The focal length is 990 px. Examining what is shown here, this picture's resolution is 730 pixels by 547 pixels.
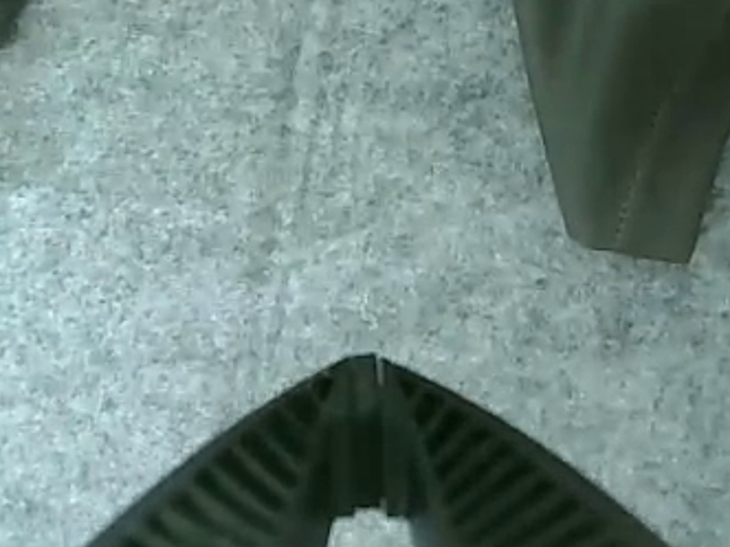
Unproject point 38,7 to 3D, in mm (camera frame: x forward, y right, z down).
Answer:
(237, -77, -63)

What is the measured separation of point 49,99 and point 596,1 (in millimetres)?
130

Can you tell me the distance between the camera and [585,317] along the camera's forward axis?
232 millimetres

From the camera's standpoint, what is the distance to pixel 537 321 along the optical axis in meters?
0.234

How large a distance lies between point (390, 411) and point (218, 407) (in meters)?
0.130

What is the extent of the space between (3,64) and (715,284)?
17.6 centimetres

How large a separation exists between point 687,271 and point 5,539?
182 mm

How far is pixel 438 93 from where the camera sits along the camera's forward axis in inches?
8.97

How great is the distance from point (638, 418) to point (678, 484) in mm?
19

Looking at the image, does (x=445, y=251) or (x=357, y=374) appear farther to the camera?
(x=445, y=251)

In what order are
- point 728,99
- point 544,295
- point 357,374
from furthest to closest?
point 544,295 > point 728,99 > point 357,374

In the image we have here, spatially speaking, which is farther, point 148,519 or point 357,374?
point 357,374

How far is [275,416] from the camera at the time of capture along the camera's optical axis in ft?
0.399

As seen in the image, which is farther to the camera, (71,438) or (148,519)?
(71,438)

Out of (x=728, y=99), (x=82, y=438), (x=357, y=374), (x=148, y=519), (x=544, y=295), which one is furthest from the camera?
(x=82, y=438)

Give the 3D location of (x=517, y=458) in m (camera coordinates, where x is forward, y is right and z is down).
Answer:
(0.111, 0.017, 0.021)

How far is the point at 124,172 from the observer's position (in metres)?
0.241

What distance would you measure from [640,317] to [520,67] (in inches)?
2.57

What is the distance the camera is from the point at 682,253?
222mm

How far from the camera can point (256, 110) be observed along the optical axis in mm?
234

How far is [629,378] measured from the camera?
0.233 metres

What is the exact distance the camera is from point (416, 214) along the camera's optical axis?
233mm

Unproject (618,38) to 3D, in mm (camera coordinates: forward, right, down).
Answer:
(204, 53, -50)
